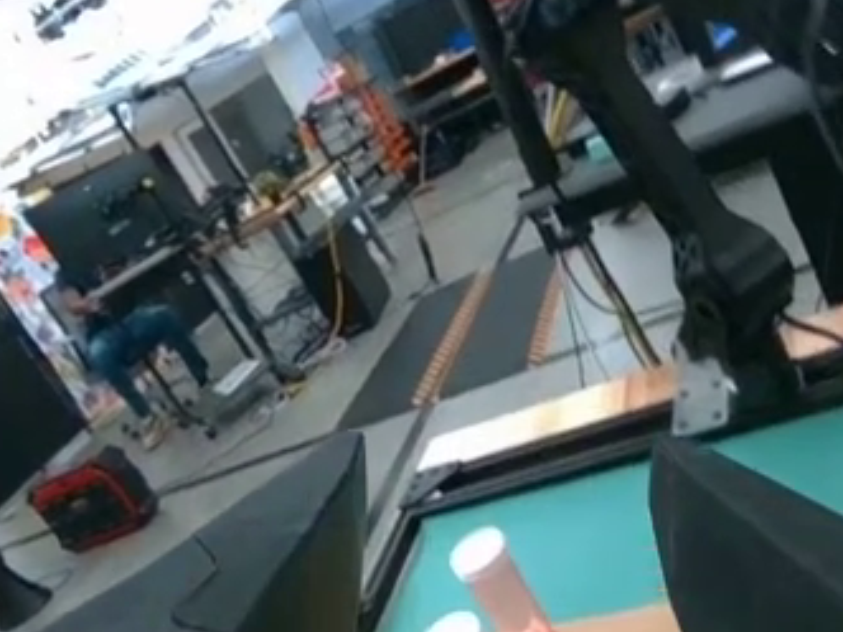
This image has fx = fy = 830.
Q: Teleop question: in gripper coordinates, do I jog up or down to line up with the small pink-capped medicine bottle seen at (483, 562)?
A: Down.
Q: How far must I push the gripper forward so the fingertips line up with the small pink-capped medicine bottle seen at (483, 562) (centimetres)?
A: Approximately 20.3 cm.
